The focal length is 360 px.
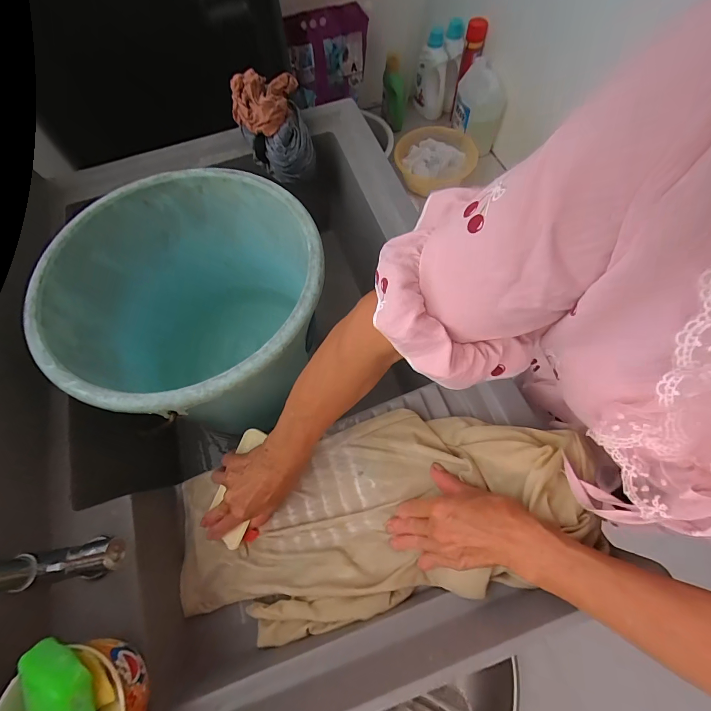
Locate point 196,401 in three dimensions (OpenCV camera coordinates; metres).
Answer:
(-0.158, 0.045, 0.355)

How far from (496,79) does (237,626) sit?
1.35m

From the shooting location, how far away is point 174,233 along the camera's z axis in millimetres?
542

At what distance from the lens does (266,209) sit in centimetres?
52.5

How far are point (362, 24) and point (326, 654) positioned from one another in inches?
52.82

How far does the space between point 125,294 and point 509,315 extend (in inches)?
21.80

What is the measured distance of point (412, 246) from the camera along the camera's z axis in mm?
225

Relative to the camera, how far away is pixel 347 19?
93.3 cm

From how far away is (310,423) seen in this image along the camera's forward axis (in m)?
0.33

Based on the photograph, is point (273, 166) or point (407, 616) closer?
point (407, 616)

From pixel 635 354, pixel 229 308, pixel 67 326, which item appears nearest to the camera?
pixel 635 354

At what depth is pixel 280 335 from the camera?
37.6 cm

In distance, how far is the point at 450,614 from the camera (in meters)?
0.34

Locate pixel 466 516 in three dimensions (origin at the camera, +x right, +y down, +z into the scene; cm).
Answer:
(9.9, 14.4, 32.0)

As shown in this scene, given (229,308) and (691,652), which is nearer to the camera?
(691,652)

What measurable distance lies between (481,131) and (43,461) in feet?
4.64

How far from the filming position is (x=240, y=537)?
0.42 m

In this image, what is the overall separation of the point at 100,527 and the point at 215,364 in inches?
13.02

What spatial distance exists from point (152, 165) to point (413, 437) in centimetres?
61.4

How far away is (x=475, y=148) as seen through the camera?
1.25 metres

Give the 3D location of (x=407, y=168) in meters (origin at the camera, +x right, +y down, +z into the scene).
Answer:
(0.179, -0.642, 1.230)

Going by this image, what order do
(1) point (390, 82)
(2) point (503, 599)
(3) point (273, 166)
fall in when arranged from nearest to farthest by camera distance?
(2) point (503, 599) → (3) point (273, 166) → (1) point (390, 82)

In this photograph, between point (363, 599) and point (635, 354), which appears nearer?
point (635, 354)
